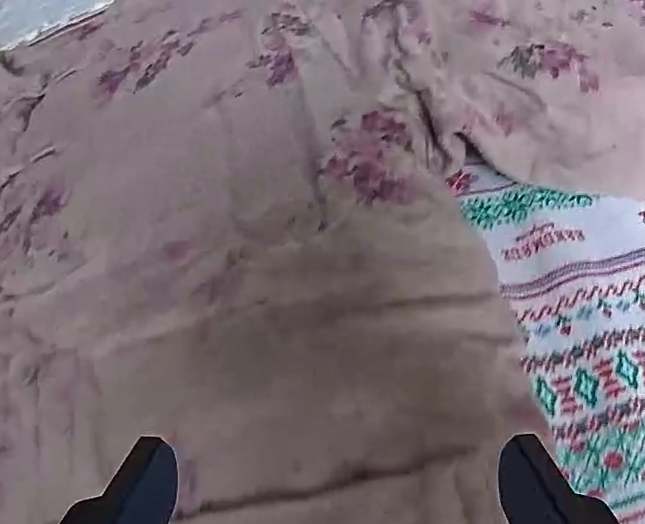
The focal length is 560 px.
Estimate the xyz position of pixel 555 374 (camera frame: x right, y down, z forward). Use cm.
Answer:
(7.6, 3.6, 17.2)

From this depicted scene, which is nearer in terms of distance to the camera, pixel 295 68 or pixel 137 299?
pixel 137 299

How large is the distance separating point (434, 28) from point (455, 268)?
167 mm

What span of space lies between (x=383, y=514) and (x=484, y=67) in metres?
0.221

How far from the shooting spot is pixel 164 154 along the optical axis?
279 millimetres

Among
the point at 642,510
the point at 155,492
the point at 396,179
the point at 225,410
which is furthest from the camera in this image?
the point at 396,179

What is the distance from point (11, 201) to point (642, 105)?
0.359m

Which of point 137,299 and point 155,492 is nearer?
point 155,492

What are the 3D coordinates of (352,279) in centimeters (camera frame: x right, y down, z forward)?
(1.0, 0.6, 19.6)

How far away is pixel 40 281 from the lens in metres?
0.257

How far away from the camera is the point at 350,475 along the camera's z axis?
15.0 centimetres

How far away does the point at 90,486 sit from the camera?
0.599ft

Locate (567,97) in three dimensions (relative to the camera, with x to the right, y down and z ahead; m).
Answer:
(0.121, -0.083, 0.255)

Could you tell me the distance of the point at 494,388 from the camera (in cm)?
15.9

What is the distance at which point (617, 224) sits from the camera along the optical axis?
0.204m

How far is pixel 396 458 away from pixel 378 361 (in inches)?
1.31

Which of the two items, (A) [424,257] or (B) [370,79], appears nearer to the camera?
(A) [424,257]

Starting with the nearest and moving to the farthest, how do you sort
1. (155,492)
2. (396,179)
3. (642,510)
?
1. (155,492)
2. (642,510)
3. (396,179)

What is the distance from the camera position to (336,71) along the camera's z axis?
276mm

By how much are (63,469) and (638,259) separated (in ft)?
0.771

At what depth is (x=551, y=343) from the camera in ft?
0.585

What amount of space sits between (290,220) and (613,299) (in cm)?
12.7

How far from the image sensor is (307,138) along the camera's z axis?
0.251m
